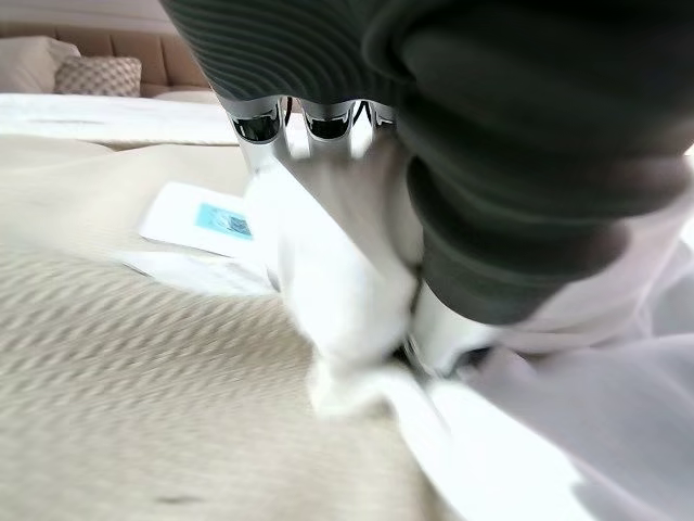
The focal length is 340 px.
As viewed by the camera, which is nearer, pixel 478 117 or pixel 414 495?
pixel 478 117

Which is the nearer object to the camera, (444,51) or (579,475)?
(444,51)

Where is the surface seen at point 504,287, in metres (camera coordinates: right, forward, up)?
(0.031, 0.068, -0.002)

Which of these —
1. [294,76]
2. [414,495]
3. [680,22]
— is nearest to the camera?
[680,22]

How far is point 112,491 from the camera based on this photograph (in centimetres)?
10.9

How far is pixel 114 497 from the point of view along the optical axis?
0.108 m

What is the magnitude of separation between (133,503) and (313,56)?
138 millimetres

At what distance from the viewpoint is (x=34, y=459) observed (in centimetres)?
11.0

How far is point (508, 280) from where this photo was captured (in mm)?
62

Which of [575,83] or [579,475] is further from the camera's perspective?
[579,475]

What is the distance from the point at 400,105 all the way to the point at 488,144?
0.055 ft

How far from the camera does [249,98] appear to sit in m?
0.070

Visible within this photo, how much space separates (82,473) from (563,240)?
0.505ft

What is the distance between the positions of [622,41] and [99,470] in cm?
16.4

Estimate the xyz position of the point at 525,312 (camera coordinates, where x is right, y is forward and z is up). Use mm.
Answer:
(37, 72, -7)

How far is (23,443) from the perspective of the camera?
0.368 feet

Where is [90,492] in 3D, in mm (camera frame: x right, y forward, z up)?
(-85, 108, -69)

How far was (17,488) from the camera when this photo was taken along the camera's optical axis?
0.344ft

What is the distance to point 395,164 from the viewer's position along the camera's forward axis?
0.074 m

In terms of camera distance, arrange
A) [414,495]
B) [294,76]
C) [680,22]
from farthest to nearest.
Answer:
[414,495], [294,76], [680,22]

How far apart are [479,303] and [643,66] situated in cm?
4.5

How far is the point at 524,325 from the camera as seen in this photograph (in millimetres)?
91
